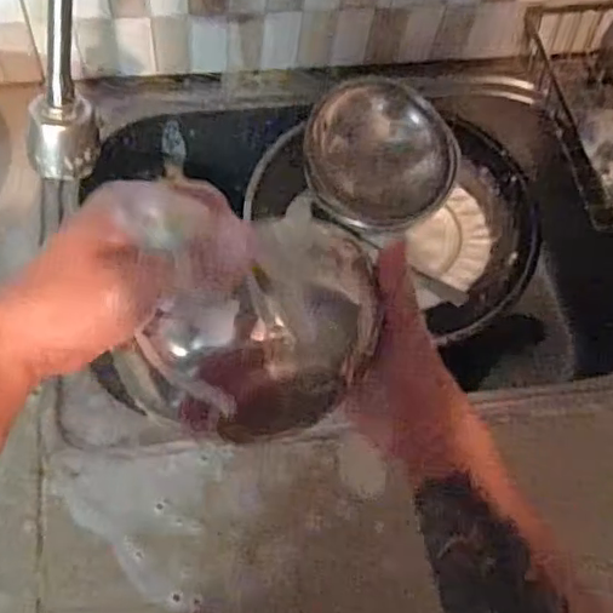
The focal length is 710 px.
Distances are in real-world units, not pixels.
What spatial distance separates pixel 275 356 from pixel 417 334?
0.09 meters

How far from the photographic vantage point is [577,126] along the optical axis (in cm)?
65.5

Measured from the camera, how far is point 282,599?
0.53 meters

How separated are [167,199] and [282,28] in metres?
0.43

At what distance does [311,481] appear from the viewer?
22.20 inches

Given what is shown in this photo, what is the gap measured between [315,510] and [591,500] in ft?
0.81

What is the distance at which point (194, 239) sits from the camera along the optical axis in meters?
0.32

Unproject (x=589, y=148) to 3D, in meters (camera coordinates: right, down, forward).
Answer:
(0.257, -0.145, 0.651)

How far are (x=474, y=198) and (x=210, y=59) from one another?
311 mm

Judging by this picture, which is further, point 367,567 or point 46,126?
point 367,567

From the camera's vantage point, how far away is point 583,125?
66.1cm

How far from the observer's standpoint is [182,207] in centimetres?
33.1

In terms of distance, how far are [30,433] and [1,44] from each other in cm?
37.4

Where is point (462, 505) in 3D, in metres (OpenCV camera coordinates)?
(0.086, 0.110, 0.402)

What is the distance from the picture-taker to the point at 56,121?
1.544 ft

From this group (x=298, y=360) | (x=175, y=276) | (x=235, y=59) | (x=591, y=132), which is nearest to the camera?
(x=175, y=276)

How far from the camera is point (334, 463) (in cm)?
57.0

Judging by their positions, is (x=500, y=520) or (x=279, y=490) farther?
(x=279, y=490)

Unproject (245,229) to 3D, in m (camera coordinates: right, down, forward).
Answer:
(-0.029, -0.036, 0.327)

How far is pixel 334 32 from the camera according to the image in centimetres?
71.1

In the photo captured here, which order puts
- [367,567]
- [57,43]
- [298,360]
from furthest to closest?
1. [367,567]
2. [57,43]
3. [298,360]

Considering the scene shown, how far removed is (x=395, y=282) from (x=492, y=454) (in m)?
0.12

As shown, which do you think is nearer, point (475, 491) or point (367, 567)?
point (475, 491)
